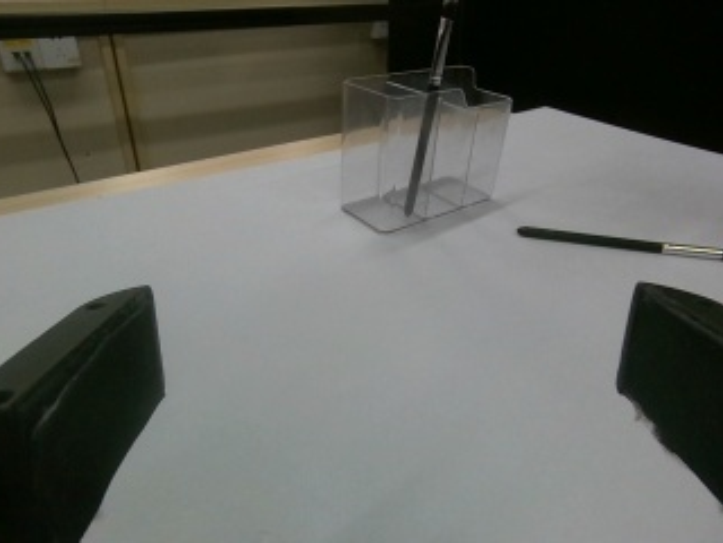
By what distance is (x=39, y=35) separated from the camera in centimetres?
85.3

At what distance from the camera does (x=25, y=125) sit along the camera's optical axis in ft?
3.953

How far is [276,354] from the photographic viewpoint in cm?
25.3

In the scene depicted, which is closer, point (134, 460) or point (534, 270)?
point (134, 460)

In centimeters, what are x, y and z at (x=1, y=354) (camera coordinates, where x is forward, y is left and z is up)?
(24.1, 18.4, -4.2)

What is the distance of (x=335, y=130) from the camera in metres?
1.838

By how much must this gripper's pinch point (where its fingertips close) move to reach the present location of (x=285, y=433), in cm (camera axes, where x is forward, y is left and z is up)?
(9.8, 3.8, -6.3)

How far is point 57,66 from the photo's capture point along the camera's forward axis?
119.0 cm

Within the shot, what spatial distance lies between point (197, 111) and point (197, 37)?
0.211 m

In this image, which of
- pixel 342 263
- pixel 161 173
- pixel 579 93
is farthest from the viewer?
pixel 579 93

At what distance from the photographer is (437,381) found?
0.798ft

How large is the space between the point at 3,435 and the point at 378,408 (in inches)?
7.25

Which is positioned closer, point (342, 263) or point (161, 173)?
point (342, 263)

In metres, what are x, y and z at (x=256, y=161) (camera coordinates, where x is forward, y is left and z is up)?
(0.541, 0.117, 0.122)

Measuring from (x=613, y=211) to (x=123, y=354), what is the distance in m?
0.431

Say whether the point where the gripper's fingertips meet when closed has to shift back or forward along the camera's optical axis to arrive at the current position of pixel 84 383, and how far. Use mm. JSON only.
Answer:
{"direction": "back", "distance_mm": 47}

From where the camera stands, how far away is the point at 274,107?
5.380ft

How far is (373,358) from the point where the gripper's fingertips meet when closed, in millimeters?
145

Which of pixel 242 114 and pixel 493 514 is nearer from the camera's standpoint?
pixel 493 514

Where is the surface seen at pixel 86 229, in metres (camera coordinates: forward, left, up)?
(0.351, 0.202, 0.031)

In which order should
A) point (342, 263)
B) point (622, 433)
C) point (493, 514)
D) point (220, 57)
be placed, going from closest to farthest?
point (493, 514) → point (622, 433) → point (342, 263) → point (220, 57)

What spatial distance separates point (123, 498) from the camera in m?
0.182

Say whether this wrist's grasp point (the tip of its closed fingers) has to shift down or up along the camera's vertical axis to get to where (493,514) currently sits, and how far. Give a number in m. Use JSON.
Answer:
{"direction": "down", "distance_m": 0.084}

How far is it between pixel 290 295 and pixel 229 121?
1.409 meters

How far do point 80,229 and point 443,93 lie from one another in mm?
278

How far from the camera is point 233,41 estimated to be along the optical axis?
1.456m

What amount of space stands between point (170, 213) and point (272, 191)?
89 mm
